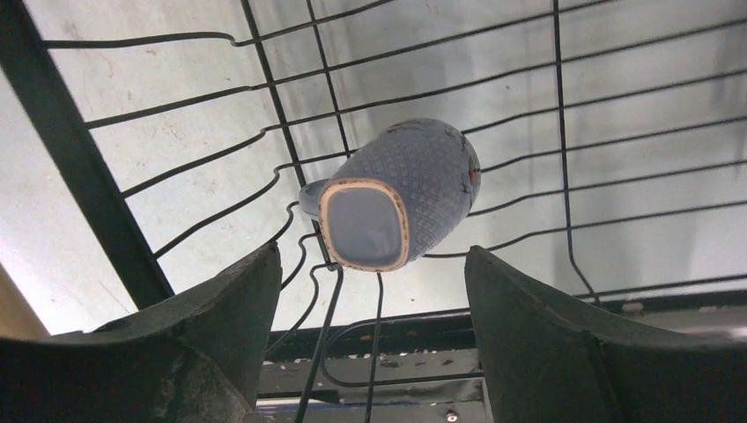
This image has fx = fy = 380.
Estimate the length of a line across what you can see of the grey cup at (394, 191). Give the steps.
Physical size ≈ 5.5 cm
Opposite edges: (364, 147), (433, 246)
Apparent size = √((433 - 364)² + (246 - 147)²) = 121 px
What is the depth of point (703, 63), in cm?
22.0
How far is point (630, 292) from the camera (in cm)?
29.2
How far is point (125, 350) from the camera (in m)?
0.056
